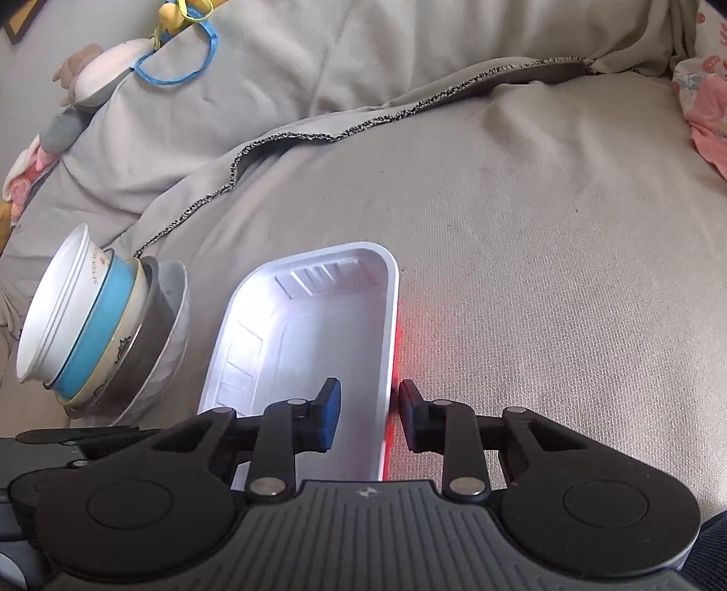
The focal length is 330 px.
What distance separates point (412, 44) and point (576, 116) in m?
0.257

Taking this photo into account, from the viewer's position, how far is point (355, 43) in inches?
14.71

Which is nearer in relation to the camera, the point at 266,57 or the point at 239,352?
the point at 239,352

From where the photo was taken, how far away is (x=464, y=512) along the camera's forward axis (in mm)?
50

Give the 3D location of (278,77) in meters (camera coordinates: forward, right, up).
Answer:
(0.409, -0.131, 0.340)

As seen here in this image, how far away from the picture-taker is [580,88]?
0.298m

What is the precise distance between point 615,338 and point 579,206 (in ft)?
0.338

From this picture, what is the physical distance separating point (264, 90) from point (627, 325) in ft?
1.739

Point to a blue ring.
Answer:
(172, 59)

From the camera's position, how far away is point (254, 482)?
0.190ft

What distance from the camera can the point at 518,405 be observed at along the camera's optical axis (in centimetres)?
14.7

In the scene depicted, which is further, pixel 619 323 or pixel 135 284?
pixel 135 284

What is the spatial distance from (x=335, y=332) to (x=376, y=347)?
0.089 ft

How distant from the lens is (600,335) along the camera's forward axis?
0.479ft

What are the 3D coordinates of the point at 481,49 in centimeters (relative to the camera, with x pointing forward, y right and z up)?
(36.4, 16.4, 36.8)

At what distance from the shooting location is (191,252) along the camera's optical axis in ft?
1.233

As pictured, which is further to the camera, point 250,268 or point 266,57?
point 266,57

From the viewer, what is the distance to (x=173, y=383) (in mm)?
246
